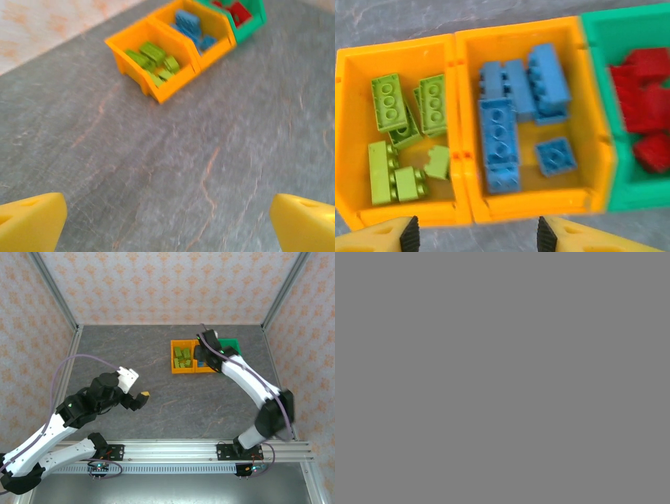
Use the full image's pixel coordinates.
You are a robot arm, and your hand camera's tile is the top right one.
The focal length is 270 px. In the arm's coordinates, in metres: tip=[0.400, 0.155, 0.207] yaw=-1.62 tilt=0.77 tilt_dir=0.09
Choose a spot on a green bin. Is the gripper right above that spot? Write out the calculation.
Green bin: pixel (644, 195)
Where the gripper would land: (500, 218)
Gap right in the picture: about 0.127 m
Gap up in the picture: about 0.019 m
Picture right, in the arm's axes = (cos(yaw), sin(yaw)) = (cos(-1.62), sin(-1.62)) = (-0.049, -0.999)
Picture up, in the arm's axes = (-sin(yaw), cos(yaw)) = (0.999, -0.049)
Move = gap right * picture right + gap up * picture up = 0.127 * (-0.049, -0.999) + 0.019 * (0.999, -0.049) = (0.013, -0.128) m
New position = tip + move = (0.400, 0.155) + (0.013, -0.128) = (0.413, 0.027) m
Length of the move = sqrt(0.013^2 + (-0.128)^2) = 0.129 m
Lined up (within 0.02 m)? 0.129 >= 0.02, so no
